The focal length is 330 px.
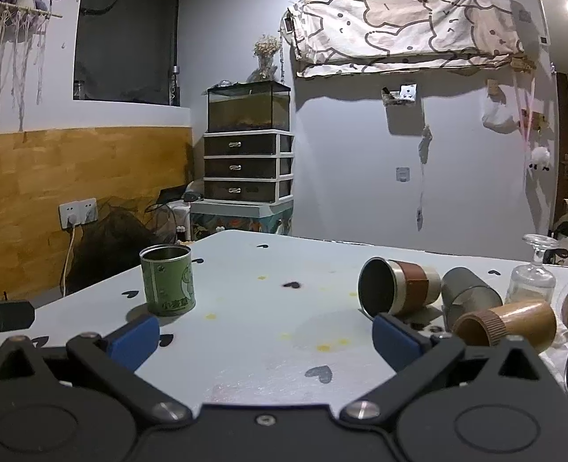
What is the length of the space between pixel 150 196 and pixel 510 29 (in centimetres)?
163.8

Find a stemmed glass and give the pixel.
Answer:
(534, 268)

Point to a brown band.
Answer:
(414, 286)

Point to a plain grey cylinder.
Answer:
(468, 295)

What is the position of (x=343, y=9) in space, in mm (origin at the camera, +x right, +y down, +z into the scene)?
(258, -918, 1131)

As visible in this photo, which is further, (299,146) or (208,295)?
(299,146)

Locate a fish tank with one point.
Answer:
(248, 108)

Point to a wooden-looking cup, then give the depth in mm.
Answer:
(503, 324), 257 mm

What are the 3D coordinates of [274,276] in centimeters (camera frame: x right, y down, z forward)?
(-1.6, 7.8, 56.4)

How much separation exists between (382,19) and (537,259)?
1142 millimetres

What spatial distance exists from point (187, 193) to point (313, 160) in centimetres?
57.1

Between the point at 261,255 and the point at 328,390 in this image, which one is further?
the point at 261,255

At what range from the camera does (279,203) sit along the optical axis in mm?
1291

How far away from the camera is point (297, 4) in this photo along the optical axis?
1.199 m

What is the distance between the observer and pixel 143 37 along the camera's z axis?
1260mm

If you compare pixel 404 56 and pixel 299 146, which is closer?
pixel 404 56

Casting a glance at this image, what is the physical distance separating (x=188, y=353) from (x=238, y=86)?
3.753 ft

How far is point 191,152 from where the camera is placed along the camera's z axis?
1.586 metres

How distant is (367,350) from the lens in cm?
34.8

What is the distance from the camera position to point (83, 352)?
72 mm

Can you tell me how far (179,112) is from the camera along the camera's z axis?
1.482m

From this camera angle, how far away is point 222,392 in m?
0.281
